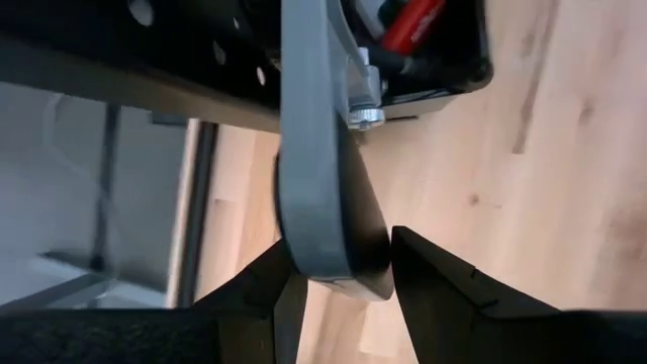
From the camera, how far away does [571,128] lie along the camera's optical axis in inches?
13.54

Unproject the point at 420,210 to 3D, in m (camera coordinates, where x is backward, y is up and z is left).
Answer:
(-0.379, -0.029, -0.109)

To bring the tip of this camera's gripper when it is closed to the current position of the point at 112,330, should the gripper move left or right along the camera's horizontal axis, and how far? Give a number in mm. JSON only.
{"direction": "left", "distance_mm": 33}

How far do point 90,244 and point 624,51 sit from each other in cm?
180.8

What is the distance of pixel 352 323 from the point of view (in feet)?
1.322

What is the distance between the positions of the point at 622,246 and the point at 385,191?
0.830 ft

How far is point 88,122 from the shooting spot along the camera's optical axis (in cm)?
141.4

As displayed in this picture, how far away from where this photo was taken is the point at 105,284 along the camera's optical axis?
1388mm

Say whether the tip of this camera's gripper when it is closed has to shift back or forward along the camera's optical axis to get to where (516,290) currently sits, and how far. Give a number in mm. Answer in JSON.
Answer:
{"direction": "back", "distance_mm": 47}

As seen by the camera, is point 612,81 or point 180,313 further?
point 612,81

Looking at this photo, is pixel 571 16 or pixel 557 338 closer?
pixel 557 338

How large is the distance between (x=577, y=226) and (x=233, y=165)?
40.3cm

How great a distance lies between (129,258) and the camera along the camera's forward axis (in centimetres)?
141.5

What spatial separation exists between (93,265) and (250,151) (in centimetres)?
146.6

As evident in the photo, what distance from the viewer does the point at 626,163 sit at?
1.103 ft

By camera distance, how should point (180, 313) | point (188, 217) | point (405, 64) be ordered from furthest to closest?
point (188, 217) > point (405, 64) > point (180, 313)

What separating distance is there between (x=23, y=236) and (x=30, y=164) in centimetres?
34.0

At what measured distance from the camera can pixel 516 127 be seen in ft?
1.162

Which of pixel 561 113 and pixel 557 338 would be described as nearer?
pixel 557 338

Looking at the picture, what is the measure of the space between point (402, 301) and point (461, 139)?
1.022 ft

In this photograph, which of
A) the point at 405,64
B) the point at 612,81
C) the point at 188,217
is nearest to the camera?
the point at 405,64

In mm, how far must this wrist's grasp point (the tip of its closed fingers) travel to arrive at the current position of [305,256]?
56

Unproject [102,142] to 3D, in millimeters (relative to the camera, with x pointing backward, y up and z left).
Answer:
(-1407, 188, 970)

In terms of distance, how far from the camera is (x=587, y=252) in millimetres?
348

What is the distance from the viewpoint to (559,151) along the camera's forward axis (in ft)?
1.140

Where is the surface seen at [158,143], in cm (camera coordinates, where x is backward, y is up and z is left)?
(-134.7, 17.6, 69.5)

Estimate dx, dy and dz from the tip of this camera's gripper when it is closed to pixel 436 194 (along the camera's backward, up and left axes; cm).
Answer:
(-26.5, 0.9, -11.6)
